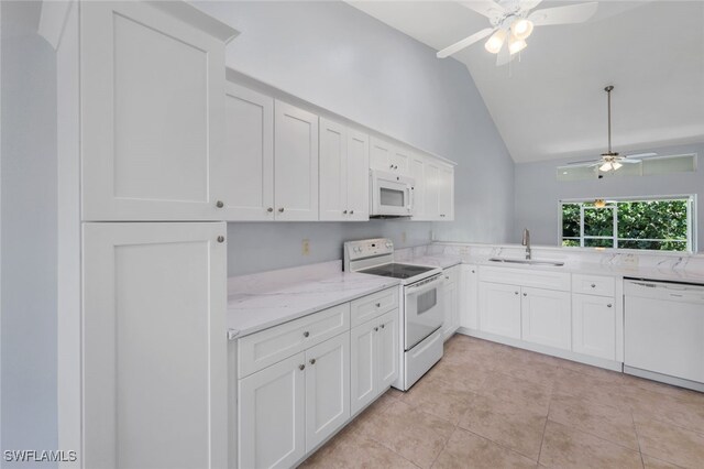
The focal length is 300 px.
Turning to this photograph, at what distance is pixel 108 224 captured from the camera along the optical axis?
3.02 ft

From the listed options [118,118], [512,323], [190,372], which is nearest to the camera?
[118,118]

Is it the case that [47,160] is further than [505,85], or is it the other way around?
[505,85]

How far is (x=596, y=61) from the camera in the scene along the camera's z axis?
432 centimetres

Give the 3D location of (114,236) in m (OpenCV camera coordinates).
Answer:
(-0.73, 0.01, 0.93)

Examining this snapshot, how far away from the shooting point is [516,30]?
2168 millimetres

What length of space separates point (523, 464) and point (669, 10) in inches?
198

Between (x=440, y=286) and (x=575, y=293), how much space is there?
1274 mm

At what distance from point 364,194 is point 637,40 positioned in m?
4.46

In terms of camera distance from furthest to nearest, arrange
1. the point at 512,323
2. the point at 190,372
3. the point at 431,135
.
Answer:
the point at 431,135 > the point at 512,323 > the point at 190,372

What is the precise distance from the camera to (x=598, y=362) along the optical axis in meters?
2.81

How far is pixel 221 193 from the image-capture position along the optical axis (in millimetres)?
1180

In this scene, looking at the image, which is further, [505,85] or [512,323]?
[505,85]

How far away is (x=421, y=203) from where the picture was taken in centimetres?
323

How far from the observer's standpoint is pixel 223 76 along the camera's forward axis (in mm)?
1180

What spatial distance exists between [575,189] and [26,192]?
8.50 m

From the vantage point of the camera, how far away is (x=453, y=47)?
8.26 ft

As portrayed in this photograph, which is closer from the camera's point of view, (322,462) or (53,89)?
(53,89)

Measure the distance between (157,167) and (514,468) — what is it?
7.45ft

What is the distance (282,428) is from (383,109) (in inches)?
116

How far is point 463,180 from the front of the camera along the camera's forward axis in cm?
490

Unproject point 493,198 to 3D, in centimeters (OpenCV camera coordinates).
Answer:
(286, -72, 614)

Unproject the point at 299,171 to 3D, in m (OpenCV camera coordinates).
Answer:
(-0.33, -0.39, 1.89)
